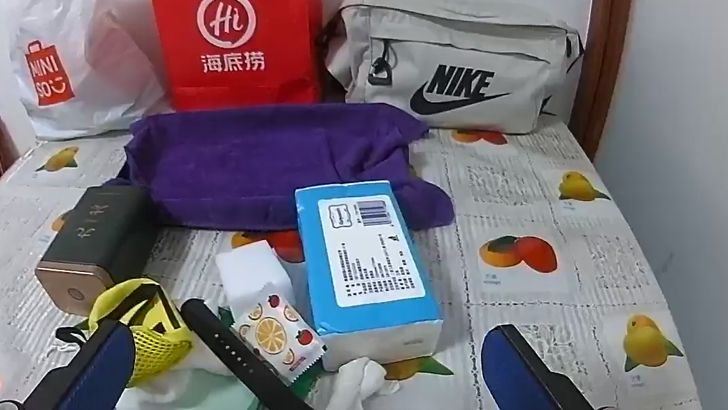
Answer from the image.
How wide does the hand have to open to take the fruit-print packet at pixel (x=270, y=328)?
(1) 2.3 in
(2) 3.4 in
(1)

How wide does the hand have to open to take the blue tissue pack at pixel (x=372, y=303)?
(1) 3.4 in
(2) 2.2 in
(1)

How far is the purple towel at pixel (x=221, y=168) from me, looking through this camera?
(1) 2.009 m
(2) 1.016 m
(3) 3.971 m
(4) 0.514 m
(4)

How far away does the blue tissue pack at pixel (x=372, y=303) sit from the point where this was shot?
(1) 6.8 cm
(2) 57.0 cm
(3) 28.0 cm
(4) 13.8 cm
(3)

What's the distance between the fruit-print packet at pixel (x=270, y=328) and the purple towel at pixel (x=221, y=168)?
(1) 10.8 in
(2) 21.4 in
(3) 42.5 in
(1)

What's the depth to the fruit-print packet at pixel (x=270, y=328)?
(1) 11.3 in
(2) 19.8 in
(1)

